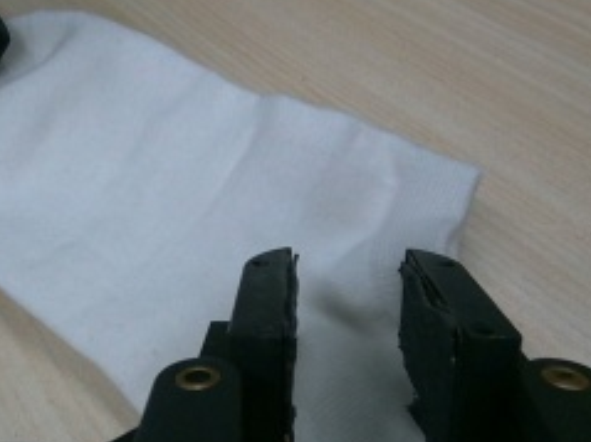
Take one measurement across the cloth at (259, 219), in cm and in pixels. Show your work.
True size ≈ 8.2 cm
Edges: (106, 372), (359, 122)
Size in pixels = √((359 - 106)² + (372 - 122)²) = 356 px
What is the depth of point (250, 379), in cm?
7.2
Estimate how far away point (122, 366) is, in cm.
10.9
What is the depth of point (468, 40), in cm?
16.3
